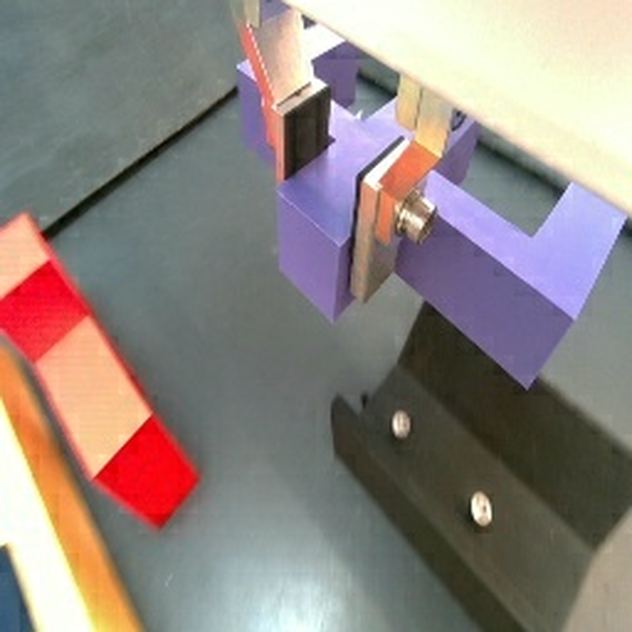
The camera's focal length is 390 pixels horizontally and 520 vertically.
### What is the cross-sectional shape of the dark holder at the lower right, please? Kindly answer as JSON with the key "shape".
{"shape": "channel"}

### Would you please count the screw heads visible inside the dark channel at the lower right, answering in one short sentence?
There are two screw heads visible inside the channel.

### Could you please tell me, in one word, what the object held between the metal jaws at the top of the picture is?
Block

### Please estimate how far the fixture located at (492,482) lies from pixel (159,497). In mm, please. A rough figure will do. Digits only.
176

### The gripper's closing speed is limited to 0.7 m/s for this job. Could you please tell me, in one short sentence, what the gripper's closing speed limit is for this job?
The gripper's closing speed limit is 0.7 m/s.

